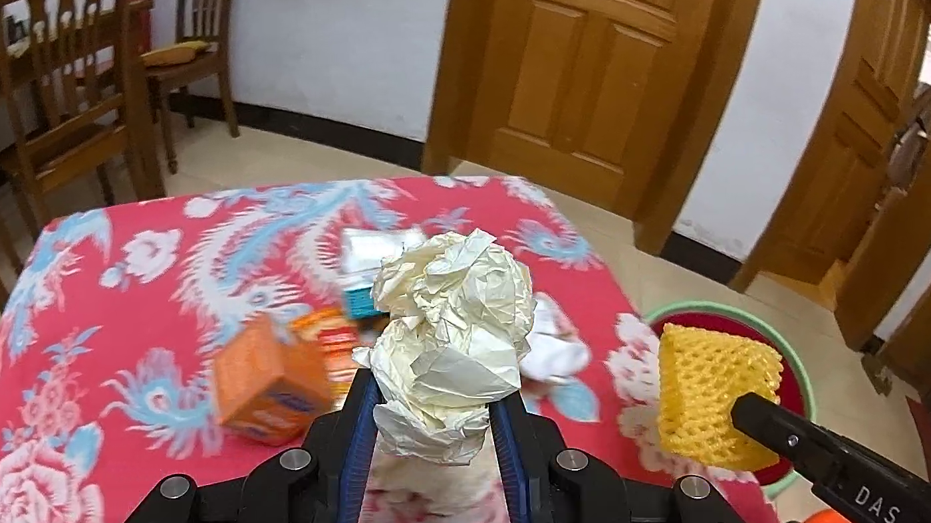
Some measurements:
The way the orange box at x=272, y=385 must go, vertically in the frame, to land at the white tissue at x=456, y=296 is up.
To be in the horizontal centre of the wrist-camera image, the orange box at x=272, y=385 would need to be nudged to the right.
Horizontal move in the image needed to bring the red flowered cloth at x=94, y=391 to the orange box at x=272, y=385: right.
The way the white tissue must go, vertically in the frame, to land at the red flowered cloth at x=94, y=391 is down.
